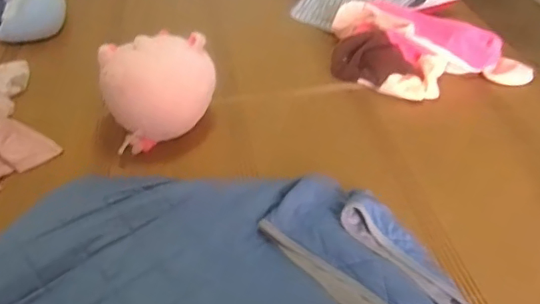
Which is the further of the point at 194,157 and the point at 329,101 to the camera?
the point at 329,101

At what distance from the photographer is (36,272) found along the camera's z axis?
886 mm

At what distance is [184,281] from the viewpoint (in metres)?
0.916

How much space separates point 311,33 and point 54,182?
33.86 inches

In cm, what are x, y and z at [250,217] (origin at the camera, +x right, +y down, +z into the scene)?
(-4.0, 12.4, 100.5)

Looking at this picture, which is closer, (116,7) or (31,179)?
(31,179)

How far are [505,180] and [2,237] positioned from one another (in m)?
0.981

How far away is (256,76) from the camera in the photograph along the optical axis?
4.582 feet

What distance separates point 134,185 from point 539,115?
91.9cm

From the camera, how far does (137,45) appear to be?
1.181m

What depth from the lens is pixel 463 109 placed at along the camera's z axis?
131.6cm

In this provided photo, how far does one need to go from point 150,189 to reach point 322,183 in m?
0.342

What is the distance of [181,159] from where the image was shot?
1195mm

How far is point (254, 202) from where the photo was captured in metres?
1.023

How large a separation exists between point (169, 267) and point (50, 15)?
1.085 meters

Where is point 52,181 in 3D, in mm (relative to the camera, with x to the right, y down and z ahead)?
(-471, 62, 1100)

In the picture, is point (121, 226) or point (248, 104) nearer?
point (121, 226)

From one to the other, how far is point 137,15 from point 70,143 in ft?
2.002

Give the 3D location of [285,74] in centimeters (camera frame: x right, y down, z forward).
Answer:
(3.9, -20.4, 142.0)

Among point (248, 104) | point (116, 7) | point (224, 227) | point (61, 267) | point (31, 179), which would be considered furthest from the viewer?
point (116, 7)

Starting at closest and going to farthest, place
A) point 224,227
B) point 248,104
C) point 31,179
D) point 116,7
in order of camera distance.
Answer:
point 224,227, point 31,179, point 248,104, point 116,7

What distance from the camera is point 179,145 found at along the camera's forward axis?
3.970 ft

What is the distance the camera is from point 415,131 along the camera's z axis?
1.269 meters
